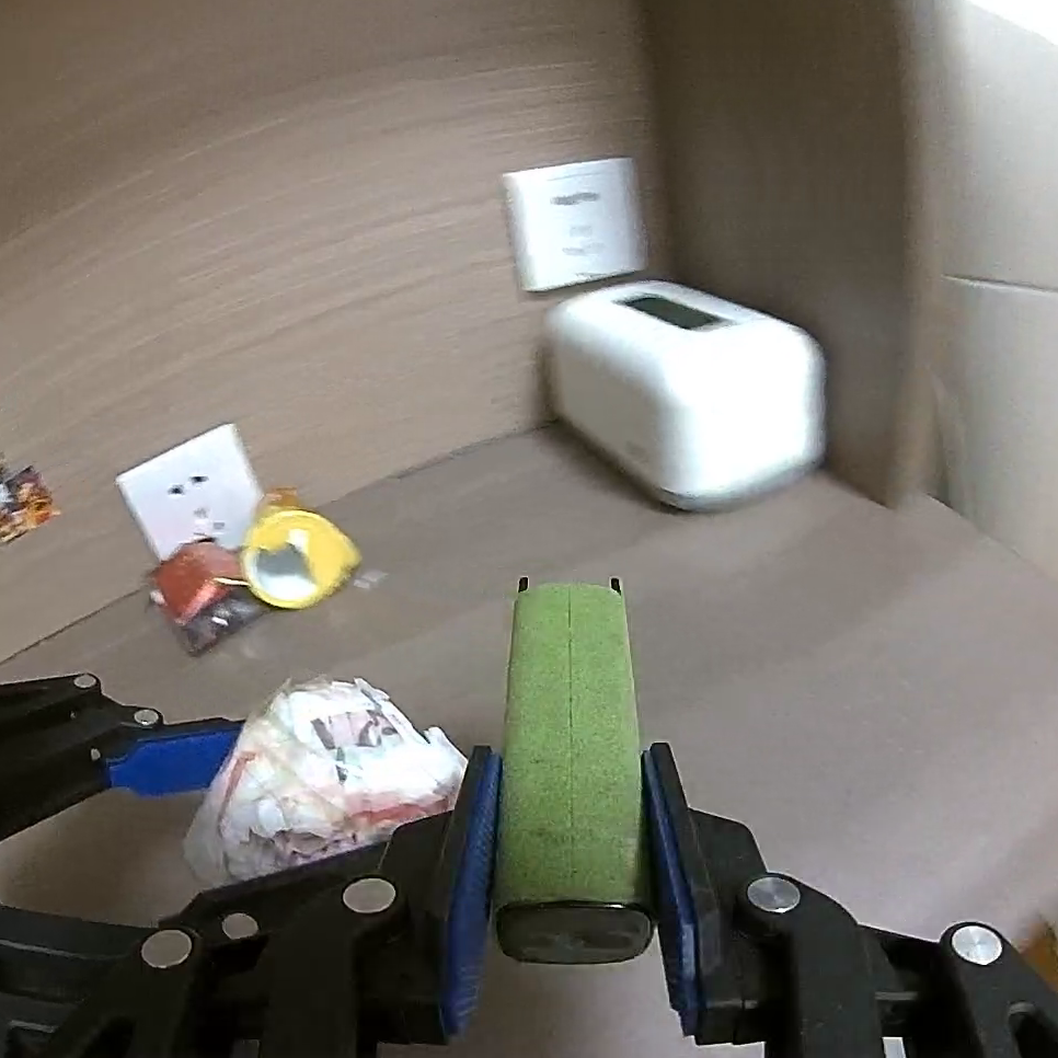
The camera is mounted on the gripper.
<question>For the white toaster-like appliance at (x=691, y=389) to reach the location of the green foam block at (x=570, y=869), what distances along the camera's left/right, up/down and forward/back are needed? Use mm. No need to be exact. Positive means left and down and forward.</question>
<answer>+63, +151, -233</answer>
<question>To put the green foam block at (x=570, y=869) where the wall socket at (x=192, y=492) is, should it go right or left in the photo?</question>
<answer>left</answer>
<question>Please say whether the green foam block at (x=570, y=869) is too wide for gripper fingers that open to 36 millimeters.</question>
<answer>No.</answer>
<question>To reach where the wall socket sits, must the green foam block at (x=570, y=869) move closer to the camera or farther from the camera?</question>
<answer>farther</answer>
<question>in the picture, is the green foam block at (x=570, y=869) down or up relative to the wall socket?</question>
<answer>down</answer>
